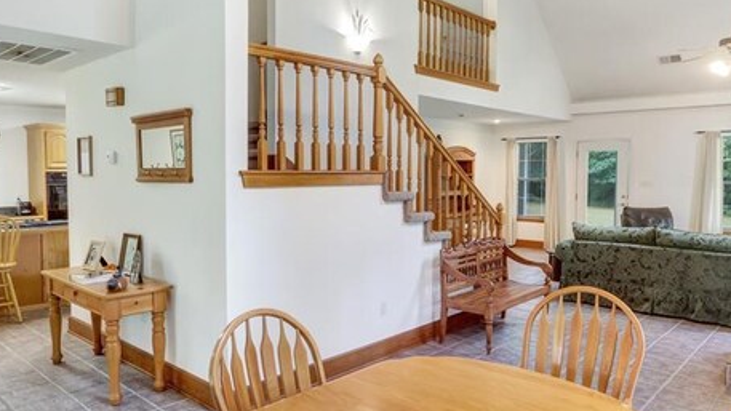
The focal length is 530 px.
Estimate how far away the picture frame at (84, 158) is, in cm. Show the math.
Endpoints: (84, 136), (85, 177)
True size ~ 34.6 cm
Size in the image = sqrt((85 - 84)**2 + (177 - 136)**2) = 41 px
Distance = focal length * true size / size in the image = 530 * 34.6 / 41 = 447.3 cm
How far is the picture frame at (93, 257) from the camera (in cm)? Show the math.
Endpoints: (95, 240), (91, 272)
True size ~ 25.0 cm
Size in the image = sqrt((95 - 91)**2 + (272 - 240)**2) = 32 px
Distance = focal length * true size / size in the image = 530 * 25.0 / 32 = 414.1 cm
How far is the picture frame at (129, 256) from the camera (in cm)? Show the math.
Endpoints: (131, 233), (131, 280)
True size ~ 33.1 cm
Size in the image = 280 - 233 = 47 px
Distance = focal length * true size / size in the image = 530 * 33.1 / 47 = 373.3 cm
